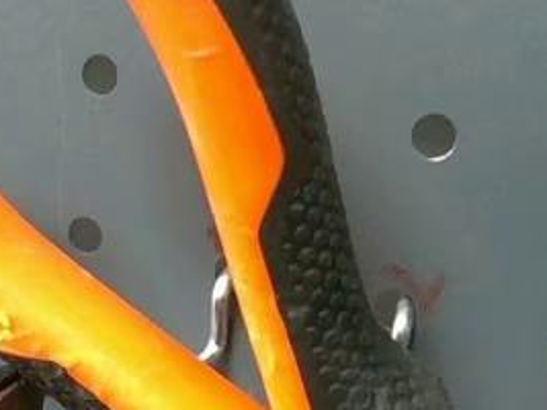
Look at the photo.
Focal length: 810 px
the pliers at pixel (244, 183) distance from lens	7.0cm
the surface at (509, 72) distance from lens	10.5cm
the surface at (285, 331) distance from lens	7.4cm
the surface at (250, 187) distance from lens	7.0cm
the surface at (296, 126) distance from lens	7.1cm
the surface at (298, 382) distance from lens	7.5cm
